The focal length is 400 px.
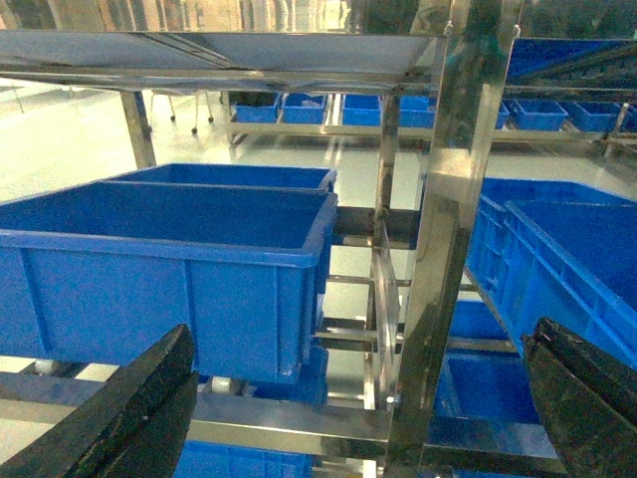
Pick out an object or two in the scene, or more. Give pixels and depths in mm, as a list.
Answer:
- deep blue crate (168, 268): 434 mm

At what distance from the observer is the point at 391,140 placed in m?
0.998

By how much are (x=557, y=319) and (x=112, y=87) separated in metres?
0.919

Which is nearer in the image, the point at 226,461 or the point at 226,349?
the point at 226,349

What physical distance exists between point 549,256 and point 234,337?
378 millimetres

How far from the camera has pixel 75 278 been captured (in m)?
0.456

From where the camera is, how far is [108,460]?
0.220ft

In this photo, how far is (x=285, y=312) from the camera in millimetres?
443

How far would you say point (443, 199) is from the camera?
27.8 cm

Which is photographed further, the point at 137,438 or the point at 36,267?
the point at 36,267

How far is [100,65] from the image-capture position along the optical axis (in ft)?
1.733

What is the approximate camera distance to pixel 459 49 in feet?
0.754

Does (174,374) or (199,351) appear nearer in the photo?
(174,374)

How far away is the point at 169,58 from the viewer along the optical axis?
431 mm

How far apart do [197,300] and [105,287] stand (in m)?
0.109

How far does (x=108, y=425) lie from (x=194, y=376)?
3.2cm

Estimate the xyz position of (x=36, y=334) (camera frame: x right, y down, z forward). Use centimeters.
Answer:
(-35.8, 10.6, 49.3)

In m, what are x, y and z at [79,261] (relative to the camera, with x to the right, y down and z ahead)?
(-0.277, 0.015, 0.446)
